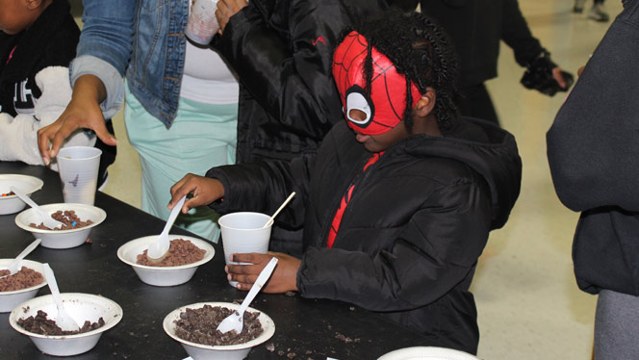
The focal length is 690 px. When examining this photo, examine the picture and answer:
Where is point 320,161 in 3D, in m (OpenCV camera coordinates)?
(0.00, -0.05, 1.74)

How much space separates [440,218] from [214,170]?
0.59m

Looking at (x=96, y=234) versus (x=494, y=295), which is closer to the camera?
(x=96, y=234)

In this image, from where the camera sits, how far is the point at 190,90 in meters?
2.10

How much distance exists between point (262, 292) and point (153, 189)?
1026mm

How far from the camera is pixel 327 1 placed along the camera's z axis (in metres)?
1.72

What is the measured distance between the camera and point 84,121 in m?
1.76

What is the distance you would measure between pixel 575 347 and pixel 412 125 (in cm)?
160

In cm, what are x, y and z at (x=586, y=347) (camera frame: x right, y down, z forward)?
(104, 65, 269)

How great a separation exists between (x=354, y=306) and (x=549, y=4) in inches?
360

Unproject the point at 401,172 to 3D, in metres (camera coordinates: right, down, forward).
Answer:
(0.18, -0.02, 1.49)

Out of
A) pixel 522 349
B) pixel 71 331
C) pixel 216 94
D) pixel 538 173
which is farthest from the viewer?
pixel 538 173

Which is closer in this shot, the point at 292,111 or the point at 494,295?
the point at 292,111

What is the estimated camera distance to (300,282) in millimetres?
1300

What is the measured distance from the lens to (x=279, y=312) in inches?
49.4

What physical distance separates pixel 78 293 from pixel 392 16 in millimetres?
880

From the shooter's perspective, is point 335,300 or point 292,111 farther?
point 292,111

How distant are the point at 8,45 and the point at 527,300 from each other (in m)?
2.34

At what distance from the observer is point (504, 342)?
2.71 metres

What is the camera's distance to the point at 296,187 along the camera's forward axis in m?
1.77

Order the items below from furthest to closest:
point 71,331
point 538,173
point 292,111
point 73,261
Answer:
point 538,173, point 292,111, point 73,261, point 71,331

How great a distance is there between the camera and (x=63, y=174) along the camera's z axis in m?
1.66

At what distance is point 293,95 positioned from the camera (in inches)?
69.6
